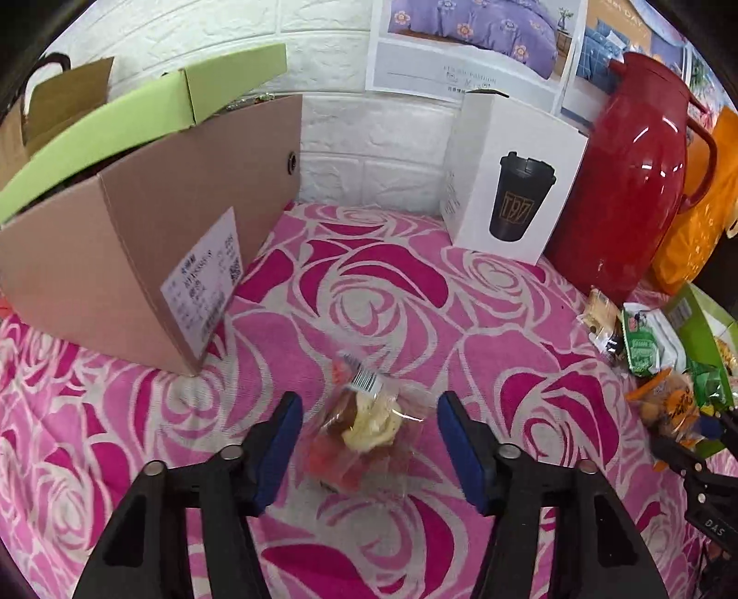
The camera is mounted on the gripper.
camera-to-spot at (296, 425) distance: 107 mm.
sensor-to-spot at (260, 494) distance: 64 mm.
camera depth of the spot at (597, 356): 172 mm.
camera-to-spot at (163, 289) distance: 100 mm.
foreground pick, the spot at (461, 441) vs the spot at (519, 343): The spot at (461, 441).
